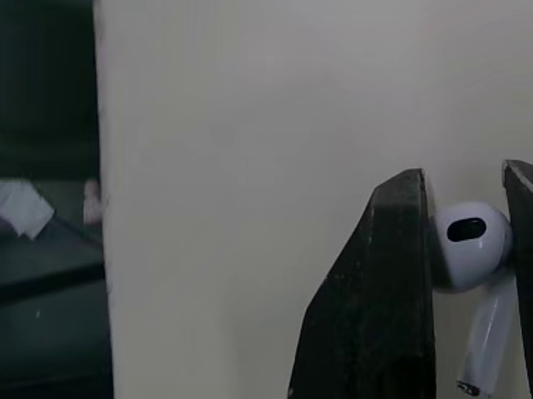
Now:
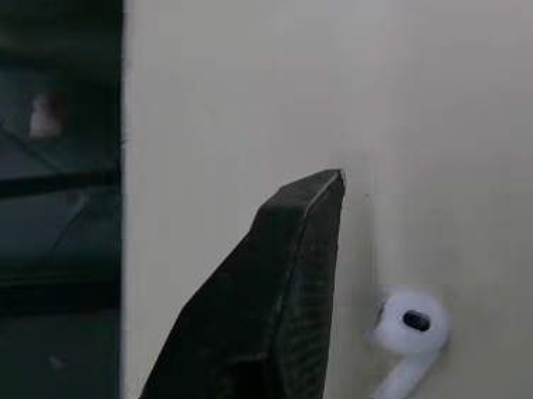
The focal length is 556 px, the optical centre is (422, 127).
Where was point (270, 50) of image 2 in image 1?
[285, 180]
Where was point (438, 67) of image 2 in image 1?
[477, 176]
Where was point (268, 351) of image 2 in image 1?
on the gripper
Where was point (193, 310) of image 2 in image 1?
on the gripper
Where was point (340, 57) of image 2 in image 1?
[364, 179]
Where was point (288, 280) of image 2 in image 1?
on the gripper
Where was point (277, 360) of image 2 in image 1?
on the gripper
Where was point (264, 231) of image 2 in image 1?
on the gripper
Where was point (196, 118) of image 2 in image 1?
[212, 266]
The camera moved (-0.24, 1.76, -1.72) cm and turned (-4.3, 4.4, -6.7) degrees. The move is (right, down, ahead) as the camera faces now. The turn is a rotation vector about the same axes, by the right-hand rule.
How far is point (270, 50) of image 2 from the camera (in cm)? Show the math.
Same point in image 1: (285, 180)
Lens distortion: small
Corrected for the turn = (285, 180) rotated by (4.3, -4.4, 6.7) degrees = (236, 120)
Parallax in y = 120 - 50 = 70 px
Pixels from centre = 120 - 127 = -7 px
Depth = (focal length · move down - pixels from centre · move ahead) / parallax = (556 · 1.76 - (-7) · (-1.72)) / 70 = (978.56 - 12.04) / 70 = 966.52 / 70 = 13.8 cm
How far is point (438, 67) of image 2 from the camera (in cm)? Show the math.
Same point in image 1: (477, 176)
Lens distortion: small
Corrected for the turn = (477, 176) rotated by (4.3, -4.4, 6.7) degrees = (430, 138)
Parallax in y = 138 - 67 = 71 px
Pixels from centre = 138 - 127 = 11 px
Depth = (focal length · move down - pixels from centre · move ahead) / parallax = (556 · 1.76 - 11 · (-1.72)) / 71 = (978.56 - (-18.92)) / 71 = 997.48 / 71 = 14.0 cm
